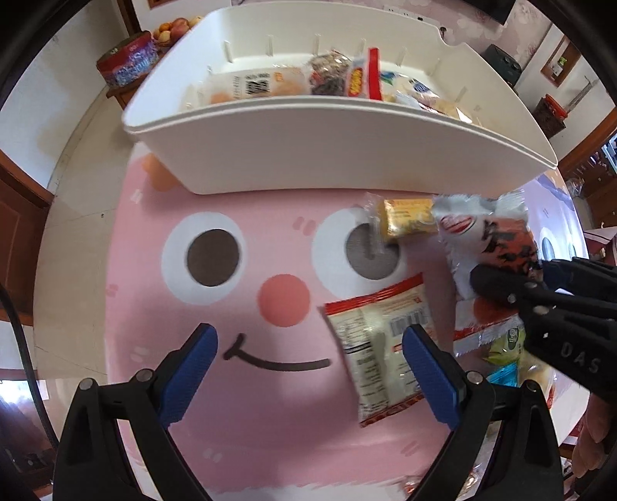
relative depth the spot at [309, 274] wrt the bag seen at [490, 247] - 5.3 cm
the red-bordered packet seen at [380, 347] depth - 13.1 cm
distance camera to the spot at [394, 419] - 13.0 cm
